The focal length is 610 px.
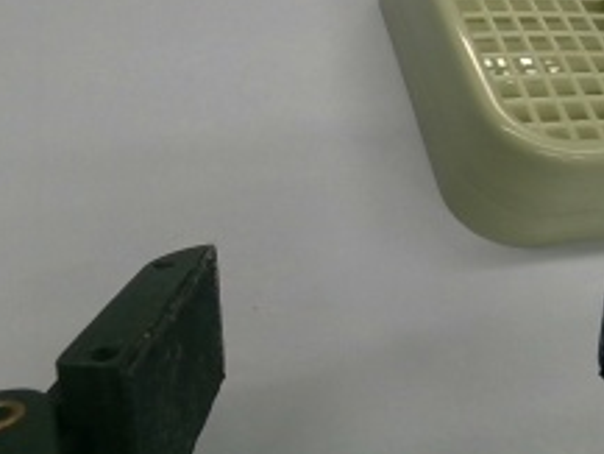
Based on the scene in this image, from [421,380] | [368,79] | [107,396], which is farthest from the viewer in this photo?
[368,79]

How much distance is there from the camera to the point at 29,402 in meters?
0.067

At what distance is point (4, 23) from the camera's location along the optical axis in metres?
0.197

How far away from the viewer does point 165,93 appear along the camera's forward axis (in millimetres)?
183

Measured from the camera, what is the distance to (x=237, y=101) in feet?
0.599

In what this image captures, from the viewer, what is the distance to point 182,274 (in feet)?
0.288

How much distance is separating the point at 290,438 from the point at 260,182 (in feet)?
0.228

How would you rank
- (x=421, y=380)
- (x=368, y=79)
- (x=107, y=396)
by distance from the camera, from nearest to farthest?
(x=107, y=396) → (x=421, y=380) → (x=368, y=79)

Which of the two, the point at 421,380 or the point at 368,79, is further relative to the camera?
the point at 368,79

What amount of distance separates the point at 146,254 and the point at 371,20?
0.116 metres

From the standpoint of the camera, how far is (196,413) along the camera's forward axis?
0.085 meters

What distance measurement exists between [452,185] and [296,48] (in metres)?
0.073

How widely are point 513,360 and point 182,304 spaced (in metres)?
0.089

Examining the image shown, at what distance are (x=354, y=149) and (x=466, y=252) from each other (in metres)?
0.044

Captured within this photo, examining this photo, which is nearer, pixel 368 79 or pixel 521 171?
pixel 521 171

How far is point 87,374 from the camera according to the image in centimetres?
6.6

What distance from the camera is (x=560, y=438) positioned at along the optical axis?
12.7 cm

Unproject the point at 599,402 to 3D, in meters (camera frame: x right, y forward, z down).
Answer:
(0.069, 0.133, 0.040)

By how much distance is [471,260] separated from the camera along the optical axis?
0.154 m

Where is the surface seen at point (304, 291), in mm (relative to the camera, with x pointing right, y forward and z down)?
(1, 146, 16)

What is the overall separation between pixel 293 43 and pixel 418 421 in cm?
12.8

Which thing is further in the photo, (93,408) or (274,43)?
(274,43)

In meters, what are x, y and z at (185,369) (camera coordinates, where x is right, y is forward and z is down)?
(-0.015, 0.082, 0.019)
